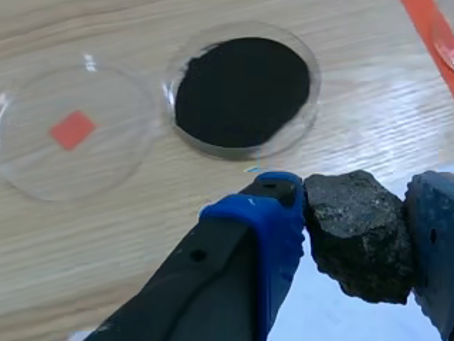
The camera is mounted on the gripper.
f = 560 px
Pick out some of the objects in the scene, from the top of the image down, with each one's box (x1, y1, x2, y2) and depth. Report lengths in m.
1. clear petri dish: [163, 21, 321, 161], 0.315 m
2. black powder: [175, 37, 311, 148], 0.320 m

